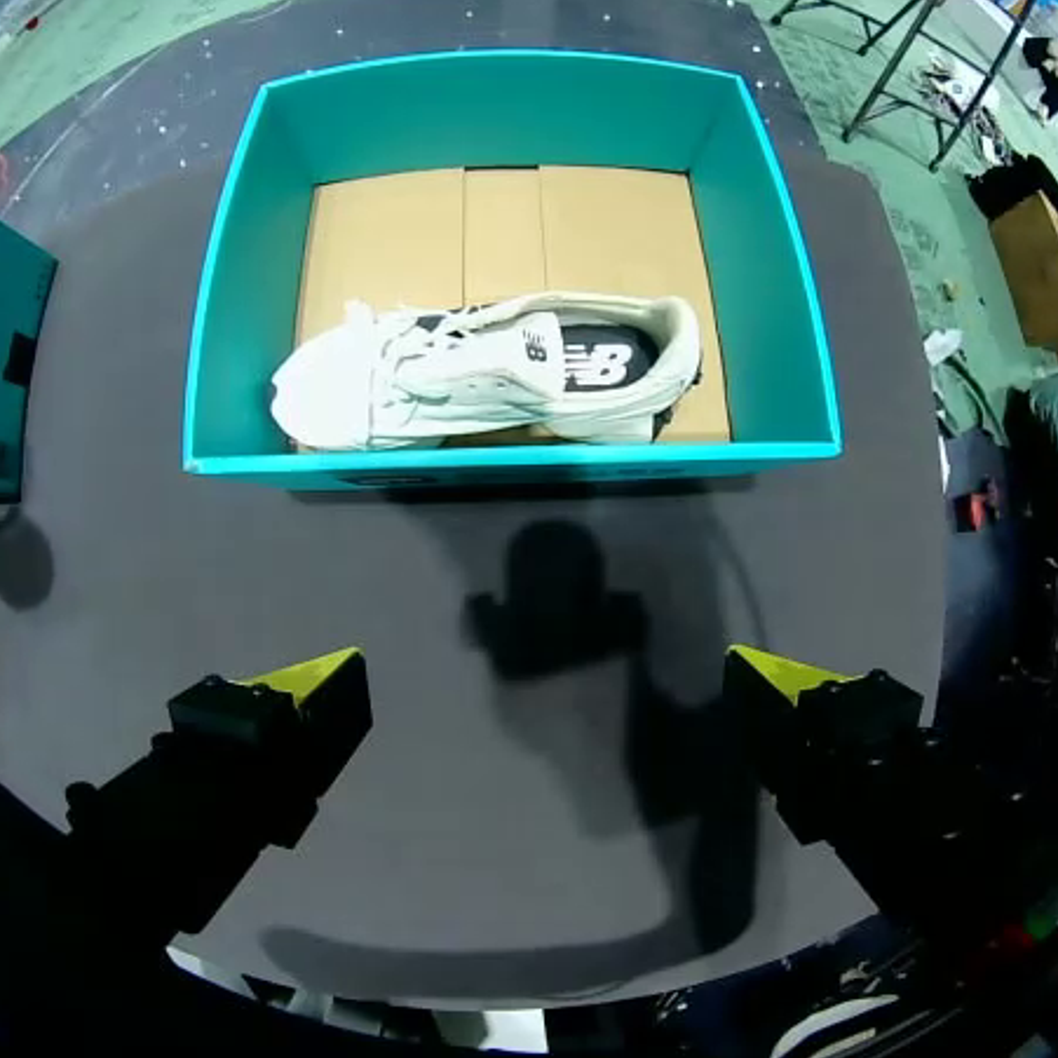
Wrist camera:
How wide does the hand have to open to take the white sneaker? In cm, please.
7.2 cm
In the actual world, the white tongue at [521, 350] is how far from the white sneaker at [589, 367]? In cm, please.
6.5 cm
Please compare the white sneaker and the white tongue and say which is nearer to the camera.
The white tongue
